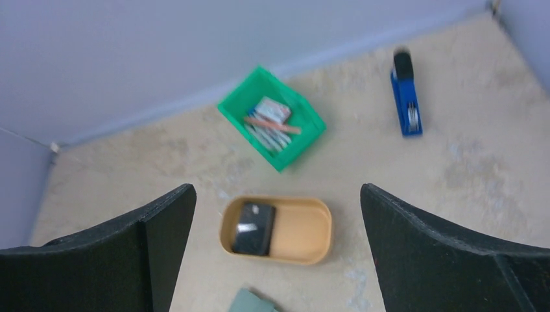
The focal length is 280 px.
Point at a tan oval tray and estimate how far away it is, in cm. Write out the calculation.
Pixel: (302, 224)
Endpoints: (220, 227), (331, 232)
Apparent size = √((331 - 220)² + (232 - 227)²) = 111 px
Physical size ≈ 18.7 cm
Depth = focal length · physical size / apparent size = 280 · 18.7 / 111 = 47.2 cm
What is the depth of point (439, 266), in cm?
7.7
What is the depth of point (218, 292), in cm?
47.8
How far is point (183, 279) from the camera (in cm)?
51.0
